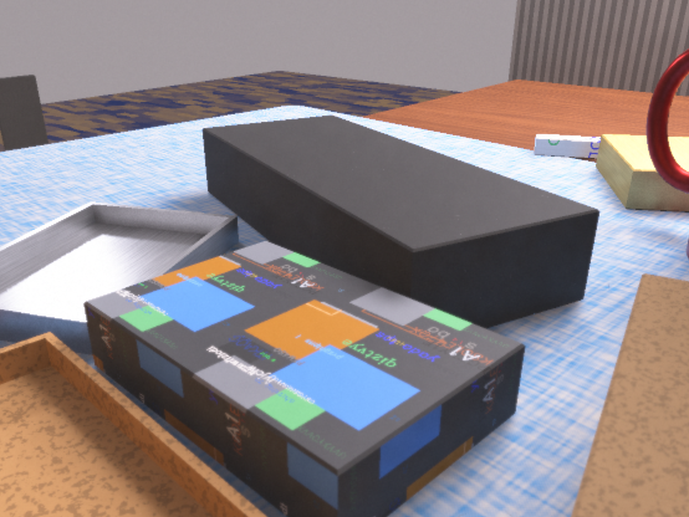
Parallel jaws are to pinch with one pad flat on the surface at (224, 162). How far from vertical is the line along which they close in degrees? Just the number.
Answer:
90
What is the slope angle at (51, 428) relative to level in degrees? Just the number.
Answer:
0
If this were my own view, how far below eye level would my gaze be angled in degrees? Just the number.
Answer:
23
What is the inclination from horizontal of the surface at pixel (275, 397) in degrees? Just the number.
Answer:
0
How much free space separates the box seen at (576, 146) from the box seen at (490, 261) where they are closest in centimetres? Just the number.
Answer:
15.1
